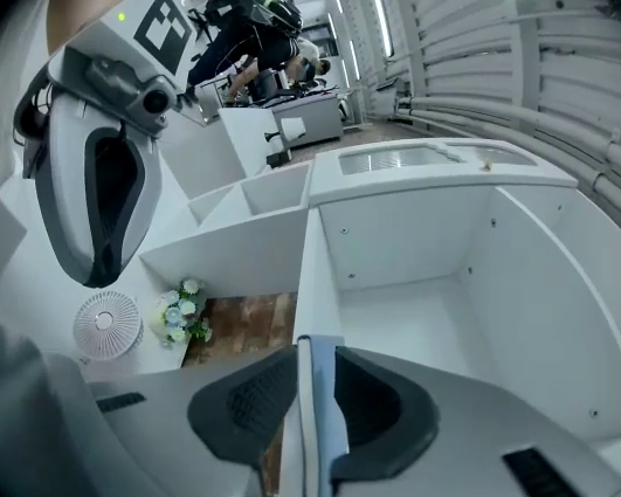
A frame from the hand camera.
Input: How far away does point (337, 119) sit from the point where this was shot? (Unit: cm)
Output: 196.9
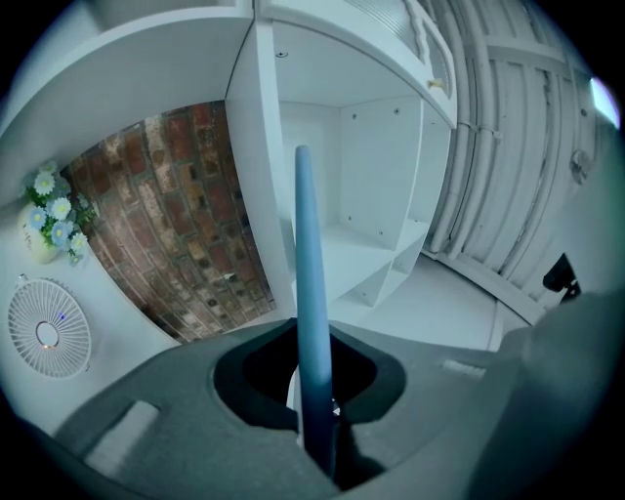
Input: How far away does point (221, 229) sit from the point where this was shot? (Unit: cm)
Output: 39.3
